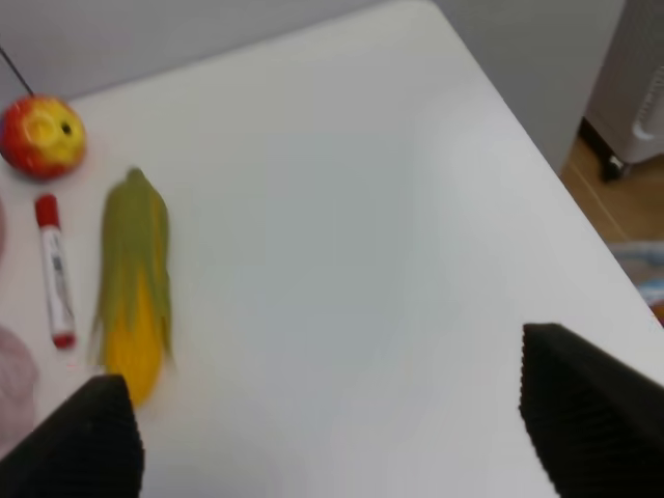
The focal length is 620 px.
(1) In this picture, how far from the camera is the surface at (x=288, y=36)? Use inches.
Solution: 25.3 in, roughly.
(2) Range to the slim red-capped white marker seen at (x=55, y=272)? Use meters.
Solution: 0.502 m from the camera.
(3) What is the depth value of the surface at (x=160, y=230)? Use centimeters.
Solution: I'd estimate 50.1 cm.
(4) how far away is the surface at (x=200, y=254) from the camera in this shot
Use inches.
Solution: Its depth is about 19.7 in.
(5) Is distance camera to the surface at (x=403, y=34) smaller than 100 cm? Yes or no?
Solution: yes
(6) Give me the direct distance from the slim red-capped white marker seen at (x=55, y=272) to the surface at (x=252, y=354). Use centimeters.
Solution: approx 18.3 cm
